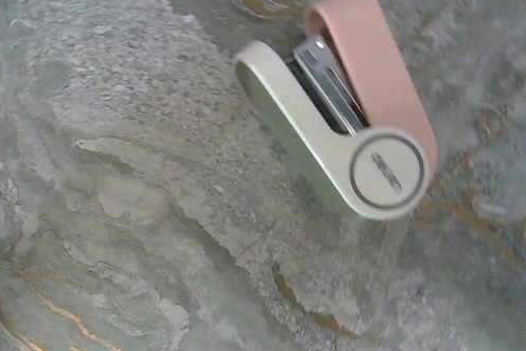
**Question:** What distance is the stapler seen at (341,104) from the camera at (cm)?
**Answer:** Approximately 11.7 cm.

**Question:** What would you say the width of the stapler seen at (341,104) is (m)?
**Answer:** Close to 0.041 m.

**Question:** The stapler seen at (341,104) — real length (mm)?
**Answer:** That's around 58 mm.

